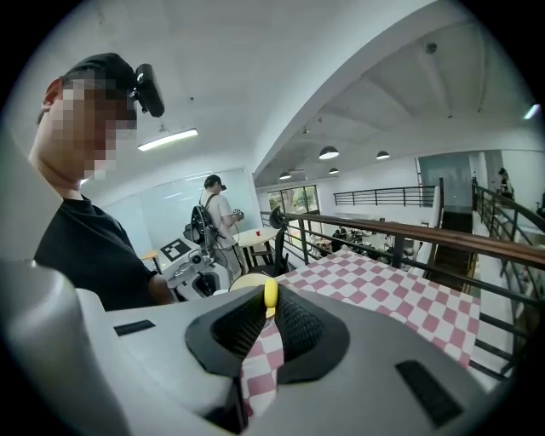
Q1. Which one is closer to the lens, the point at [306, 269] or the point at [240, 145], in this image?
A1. point at [306, 269]

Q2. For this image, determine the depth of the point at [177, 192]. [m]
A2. 2.68

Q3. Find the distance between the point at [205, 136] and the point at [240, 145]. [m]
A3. 0.87

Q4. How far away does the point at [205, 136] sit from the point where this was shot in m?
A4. 2.49

